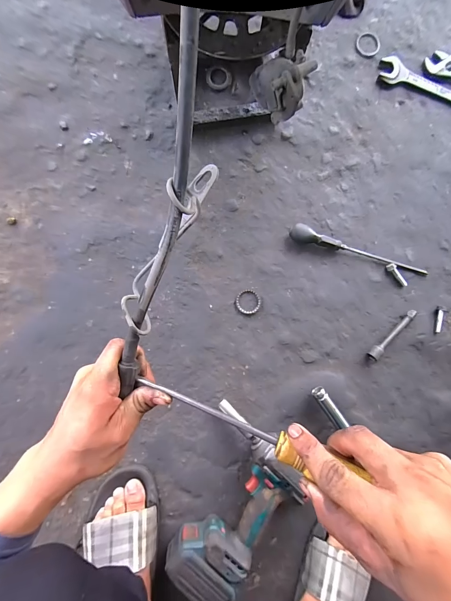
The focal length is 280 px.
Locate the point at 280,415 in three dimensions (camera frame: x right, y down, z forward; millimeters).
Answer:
(105, 218, 529)

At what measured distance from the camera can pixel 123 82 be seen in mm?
580

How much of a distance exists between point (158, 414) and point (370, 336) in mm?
436

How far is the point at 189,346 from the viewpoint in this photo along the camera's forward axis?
524mm

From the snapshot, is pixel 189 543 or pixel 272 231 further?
pixel 272 231

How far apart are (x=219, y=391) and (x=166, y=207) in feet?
1.233

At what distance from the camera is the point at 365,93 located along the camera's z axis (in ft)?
1.997

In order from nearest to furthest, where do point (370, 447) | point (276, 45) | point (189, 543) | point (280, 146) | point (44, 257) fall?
point (370, 447) → point (276, 45) → point (189, 543) → point (44, 257) → point (280, 146)

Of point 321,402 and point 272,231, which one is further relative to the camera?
point 272,231

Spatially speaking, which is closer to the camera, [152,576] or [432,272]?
[152,576]

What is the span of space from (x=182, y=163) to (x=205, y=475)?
513mm

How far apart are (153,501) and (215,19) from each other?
2.468ft

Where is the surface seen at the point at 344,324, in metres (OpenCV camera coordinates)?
(0.237, 0.047, 0.557)

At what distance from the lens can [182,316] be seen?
529 mm

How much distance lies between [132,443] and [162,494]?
104mm

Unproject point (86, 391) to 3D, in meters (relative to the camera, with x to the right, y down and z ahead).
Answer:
(-0.111, 0.073, 0.223)

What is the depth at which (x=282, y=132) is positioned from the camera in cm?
58.9

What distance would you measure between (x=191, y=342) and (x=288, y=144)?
0.456 meters

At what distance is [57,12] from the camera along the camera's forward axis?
1.876 feet

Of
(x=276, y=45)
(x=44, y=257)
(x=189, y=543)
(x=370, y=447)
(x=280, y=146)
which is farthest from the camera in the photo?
(x=280, y=146)

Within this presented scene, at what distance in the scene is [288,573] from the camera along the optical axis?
0.501m

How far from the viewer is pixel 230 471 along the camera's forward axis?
1.652 ft

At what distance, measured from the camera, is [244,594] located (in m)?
0.491
